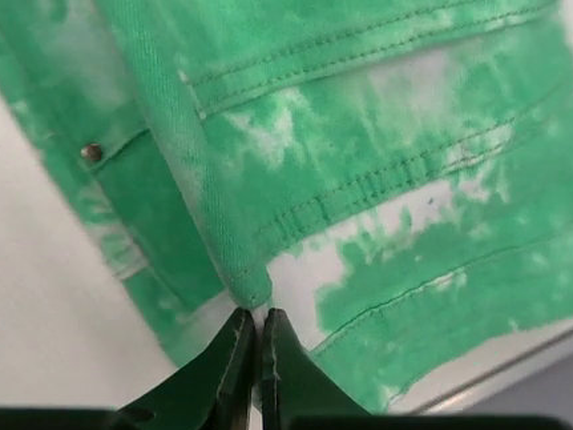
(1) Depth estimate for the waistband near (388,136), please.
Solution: Approximately 0.220 meters.
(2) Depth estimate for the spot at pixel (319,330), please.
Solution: Approximately 0.225 meters.
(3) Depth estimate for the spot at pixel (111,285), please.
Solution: Approximately 0.225 meters.
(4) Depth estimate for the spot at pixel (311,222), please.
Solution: Approximately 0.217 meters.
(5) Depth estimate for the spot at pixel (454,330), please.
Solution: Approximately 0.242 meters.
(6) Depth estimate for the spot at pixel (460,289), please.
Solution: Approximately 0.240 meters.
